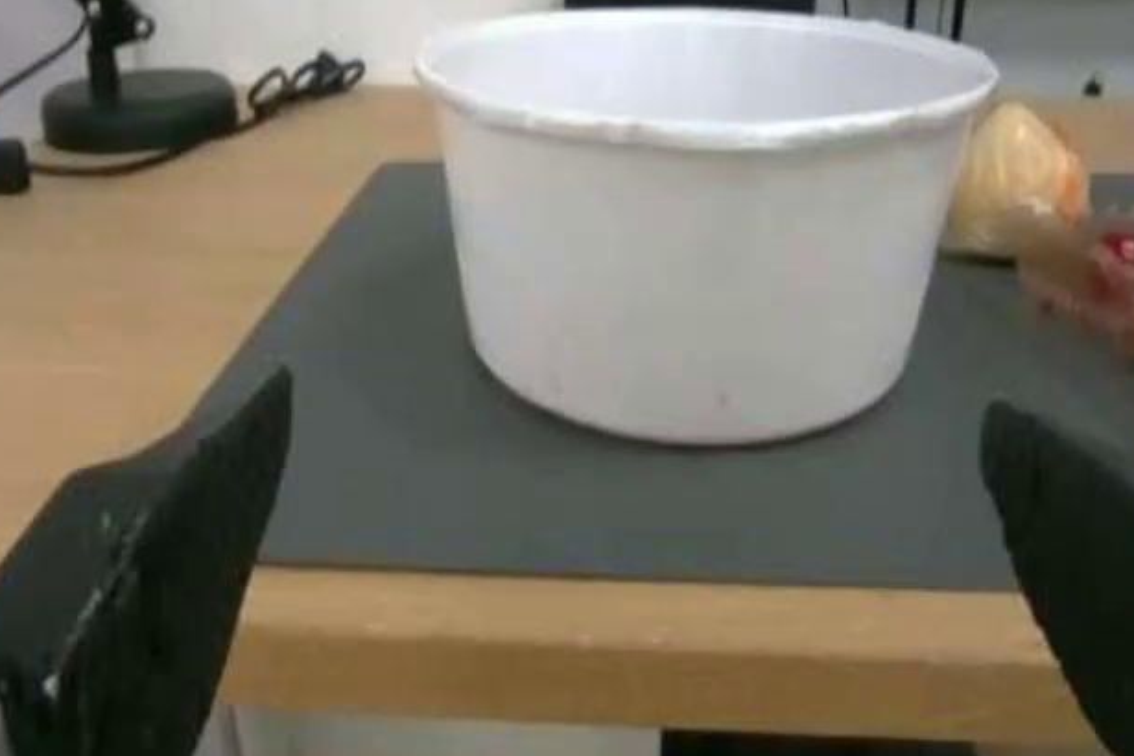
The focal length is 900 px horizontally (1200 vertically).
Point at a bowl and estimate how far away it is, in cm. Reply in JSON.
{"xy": [703, 224], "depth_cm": 28.0}
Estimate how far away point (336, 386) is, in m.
0.368
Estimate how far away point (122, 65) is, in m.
0.862
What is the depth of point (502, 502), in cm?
30.6
